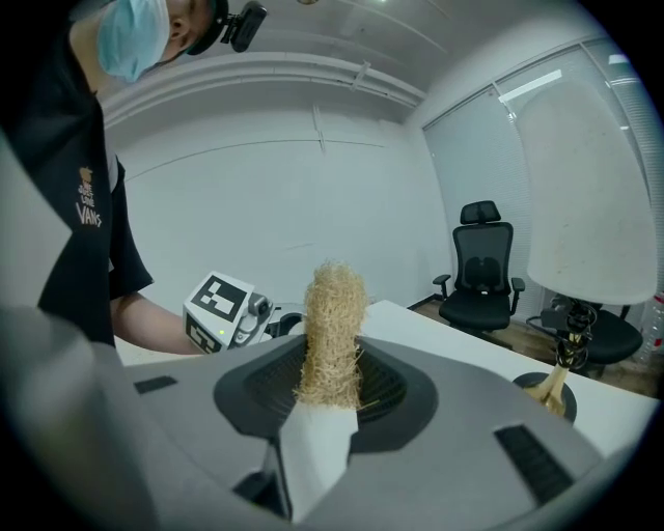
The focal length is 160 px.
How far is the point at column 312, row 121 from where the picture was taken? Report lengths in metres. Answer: 1.410 m
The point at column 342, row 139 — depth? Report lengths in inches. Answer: 59.9 in
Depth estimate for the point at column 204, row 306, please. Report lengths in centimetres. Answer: 13.8 cm
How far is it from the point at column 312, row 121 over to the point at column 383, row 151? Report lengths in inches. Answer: 36.4 in
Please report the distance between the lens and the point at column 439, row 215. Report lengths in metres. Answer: 1.769 m
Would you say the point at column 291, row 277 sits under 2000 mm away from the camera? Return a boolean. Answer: True
